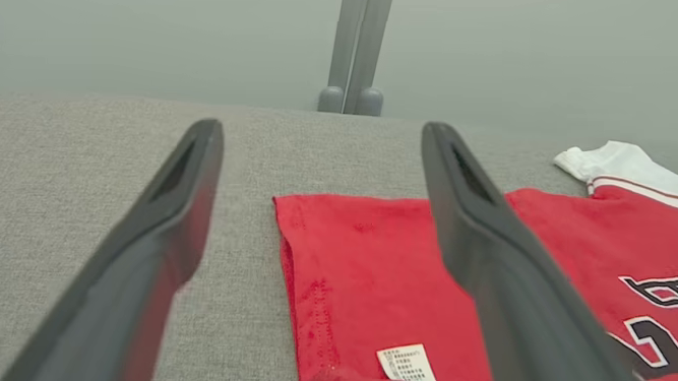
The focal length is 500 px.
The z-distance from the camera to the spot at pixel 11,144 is 36.5 centimeters.
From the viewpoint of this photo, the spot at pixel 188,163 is 9.0 centimeters away.
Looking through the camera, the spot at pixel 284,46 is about 74.9 centimeters away.
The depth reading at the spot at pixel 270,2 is 70.3 centimeters.
